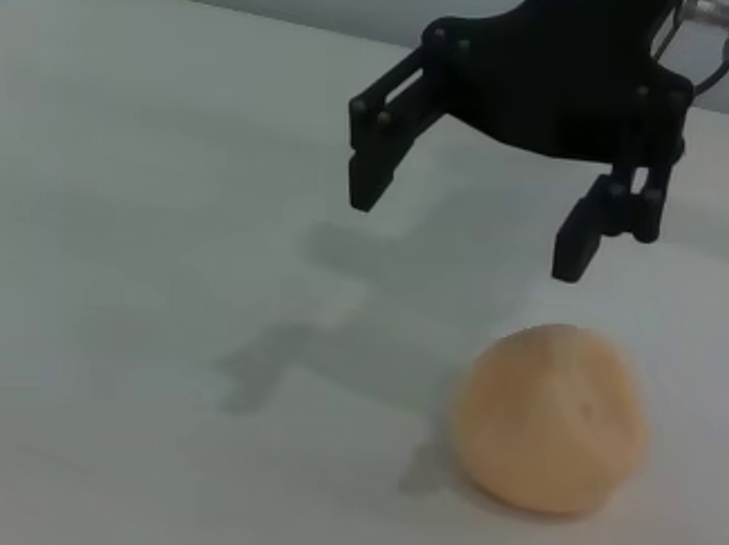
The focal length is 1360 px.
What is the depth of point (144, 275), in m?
0.56
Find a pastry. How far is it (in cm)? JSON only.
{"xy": [553, 421], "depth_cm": 43.4}
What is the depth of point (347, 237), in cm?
62.4
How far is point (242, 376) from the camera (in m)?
0.50
